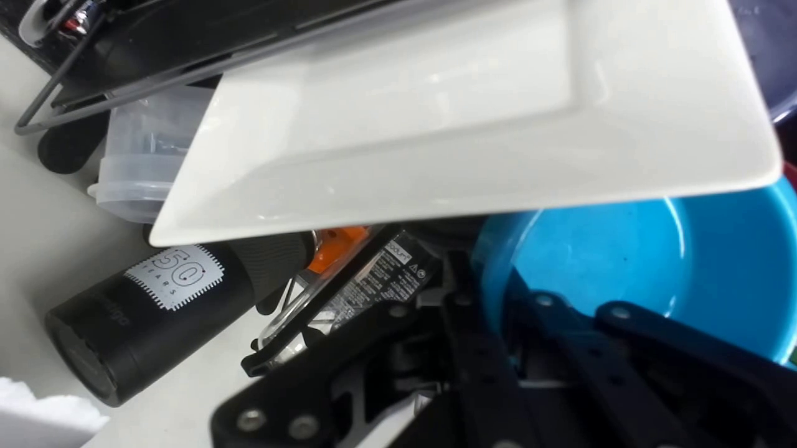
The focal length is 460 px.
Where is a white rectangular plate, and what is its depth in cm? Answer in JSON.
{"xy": [436, 143], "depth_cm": 14.4}
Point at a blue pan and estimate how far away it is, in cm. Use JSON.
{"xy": [598, 256], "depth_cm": 18.8}
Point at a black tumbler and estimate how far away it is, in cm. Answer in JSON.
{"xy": [180, 304], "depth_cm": 30.6}
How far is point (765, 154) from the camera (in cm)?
9.1
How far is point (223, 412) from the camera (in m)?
0.08
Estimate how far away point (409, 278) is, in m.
0.33
